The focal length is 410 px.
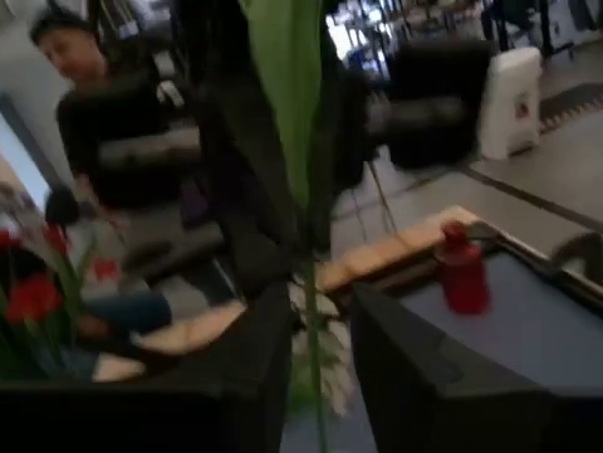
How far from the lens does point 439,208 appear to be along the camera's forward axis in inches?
101.09

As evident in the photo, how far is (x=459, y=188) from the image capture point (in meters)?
2.71

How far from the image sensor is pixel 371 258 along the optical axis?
747mm

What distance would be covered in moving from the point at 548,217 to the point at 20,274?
2.32m

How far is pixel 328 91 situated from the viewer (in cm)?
16.2

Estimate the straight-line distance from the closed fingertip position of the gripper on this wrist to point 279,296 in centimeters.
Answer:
1.9

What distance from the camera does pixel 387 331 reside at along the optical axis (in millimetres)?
78

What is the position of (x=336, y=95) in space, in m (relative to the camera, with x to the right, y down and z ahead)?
(0.014, -0.052, 0.164)

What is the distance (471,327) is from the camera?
21.29 inches

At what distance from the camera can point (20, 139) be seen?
4.61 metres

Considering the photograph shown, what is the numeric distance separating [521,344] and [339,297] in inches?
10.67

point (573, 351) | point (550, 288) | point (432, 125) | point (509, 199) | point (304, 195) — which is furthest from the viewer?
point (509, 199)

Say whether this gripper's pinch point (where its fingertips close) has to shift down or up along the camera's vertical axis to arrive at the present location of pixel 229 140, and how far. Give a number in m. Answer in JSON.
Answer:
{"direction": "up", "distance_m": 0.052}

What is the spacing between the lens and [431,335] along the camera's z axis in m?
0.07

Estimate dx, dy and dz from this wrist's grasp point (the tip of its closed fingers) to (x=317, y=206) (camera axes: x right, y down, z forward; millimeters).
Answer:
(-1, -25, 26)

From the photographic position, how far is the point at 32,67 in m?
4.47

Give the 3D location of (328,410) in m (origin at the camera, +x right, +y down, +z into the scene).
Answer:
(0.033, 0.225, 0.499)

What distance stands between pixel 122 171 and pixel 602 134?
3.26 metres

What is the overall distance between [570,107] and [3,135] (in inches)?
223.05

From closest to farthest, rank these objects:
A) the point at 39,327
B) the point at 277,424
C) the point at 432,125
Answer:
1. the point at 277,424
2. the point at 432,125
3. the point at 39,327

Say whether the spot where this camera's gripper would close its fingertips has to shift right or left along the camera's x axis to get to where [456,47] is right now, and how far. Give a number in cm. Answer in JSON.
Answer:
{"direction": "right", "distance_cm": 6.1}

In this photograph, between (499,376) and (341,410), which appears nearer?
(499,376)

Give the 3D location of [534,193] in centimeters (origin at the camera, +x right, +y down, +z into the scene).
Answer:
(132.1, -18.9, 236.3)

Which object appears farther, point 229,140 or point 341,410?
point 341,410

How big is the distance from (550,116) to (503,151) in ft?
2.37

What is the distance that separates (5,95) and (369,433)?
5.54 metres

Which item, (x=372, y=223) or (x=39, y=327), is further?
(x=372, y=223)
